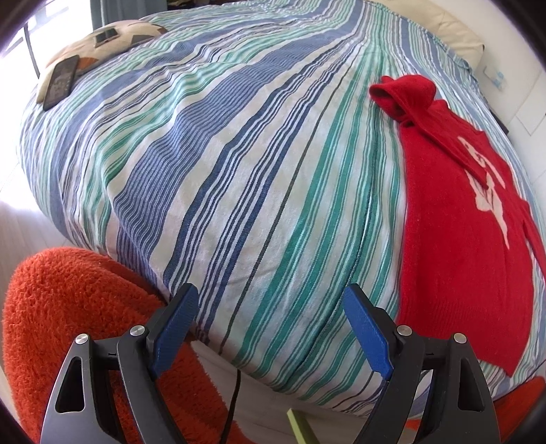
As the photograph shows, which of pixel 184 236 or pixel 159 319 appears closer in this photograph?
pixel 159 319

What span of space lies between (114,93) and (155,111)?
109 mm

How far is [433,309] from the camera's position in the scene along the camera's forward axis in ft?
0.40

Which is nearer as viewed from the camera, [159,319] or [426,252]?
[159,319]

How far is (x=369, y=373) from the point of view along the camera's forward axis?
124mm

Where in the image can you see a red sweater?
[461, 220]

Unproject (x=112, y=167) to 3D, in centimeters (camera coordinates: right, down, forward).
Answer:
(-13.7, -4.8, 14.3)

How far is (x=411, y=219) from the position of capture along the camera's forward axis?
15.2 centimetres

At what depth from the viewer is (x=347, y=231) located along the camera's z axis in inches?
5.59

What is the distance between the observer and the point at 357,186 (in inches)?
6.34

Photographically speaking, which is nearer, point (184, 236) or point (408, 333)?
point (408, 333)

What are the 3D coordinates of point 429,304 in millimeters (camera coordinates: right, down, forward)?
(120, 62, 123)

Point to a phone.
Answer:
[61, 82]

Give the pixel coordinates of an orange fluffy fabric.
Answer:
[73, 311]

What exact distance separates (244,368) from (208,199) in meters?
0.13

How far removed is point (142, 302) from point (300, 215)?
12.3 cm

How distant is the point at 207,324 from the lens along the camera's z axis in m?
0.13

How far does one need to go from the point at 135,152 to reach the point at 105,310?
12.9 cm

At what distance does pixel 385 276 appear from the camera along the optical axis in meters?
0.13

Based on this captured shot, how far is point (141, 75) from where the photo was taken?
0.735 ft
